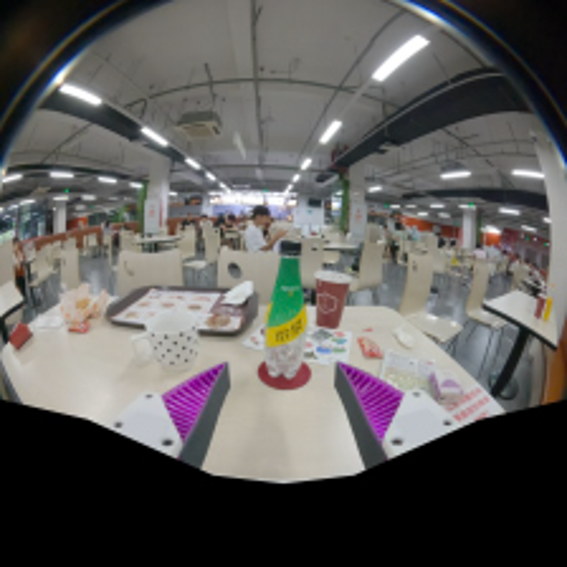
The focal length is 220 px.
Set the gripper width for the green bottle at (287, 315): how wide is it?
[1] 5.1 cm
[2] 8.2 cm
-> 1
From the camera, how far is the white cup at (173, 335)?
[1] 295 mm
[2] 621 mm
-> 1
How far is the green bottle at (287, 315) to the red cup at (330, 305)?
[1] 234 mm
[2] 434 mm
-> 1
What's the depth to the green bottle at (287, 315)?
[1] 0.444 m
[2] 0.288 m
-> 2
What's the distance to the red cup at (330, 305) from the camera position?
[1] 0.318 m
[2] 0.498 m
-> 2
